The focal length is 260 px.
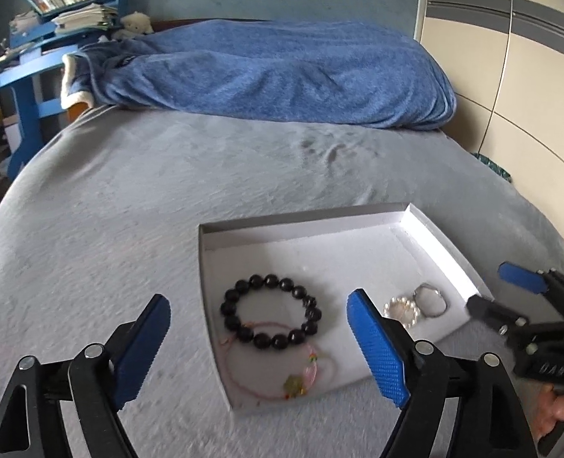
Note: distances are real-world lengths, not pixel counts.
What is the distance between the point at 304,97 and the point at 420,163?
394 mm

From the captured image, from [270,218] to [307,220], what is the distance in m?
0.05

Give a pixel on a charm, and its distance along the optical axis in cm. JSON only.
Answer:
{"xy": [295, 386], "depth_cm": 17.8}

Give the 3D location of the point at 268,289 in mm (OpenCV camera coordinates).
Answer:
(-13, 58, 252)

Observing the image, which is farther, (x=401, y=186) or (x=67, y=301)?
(x=401, y=186)

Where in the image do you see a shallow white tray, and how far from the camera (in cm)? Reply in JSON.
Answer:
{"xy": [435, 239], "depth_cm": 31.1}

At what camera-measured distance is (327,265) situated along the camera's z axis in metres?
0.29

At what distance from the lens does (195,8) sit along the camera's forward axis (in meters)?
1.03

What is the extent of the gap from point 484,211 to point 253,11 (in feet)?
4.92

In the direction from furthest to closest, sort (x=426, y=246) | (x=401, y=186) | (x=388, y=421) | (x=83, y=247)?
(x=401, y=186) > (x=426, y=246) > (x=83, y=247) > (x=388, y=421)

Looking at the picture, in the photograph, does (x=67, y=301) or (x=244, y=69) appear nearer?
(x=67, y=301)

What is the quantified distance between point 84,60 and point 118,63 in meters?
0.13

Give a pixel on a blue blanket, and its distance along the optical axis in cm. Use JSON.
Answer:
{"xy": [281, 72], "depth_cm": 70.2}

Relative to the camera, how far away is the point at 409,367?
66 mm

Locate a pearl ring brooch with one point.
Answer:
(401, 310)

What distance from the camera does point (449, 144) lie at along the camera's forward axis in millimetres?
784

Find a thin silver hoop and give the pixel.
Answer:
(431, 299)

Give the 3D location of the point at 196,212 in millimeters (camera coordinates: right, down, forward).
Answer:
(-111, -21, 331)

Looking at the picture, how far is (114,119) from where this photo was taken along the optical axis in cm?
56.2

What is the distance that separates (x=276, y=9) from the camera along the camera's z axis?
1145 millimetres

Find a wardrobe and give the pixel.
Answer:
[517,51]

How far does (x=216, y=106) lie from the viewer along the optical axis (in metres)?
0.70

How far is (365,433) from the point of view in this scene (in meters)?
0.15
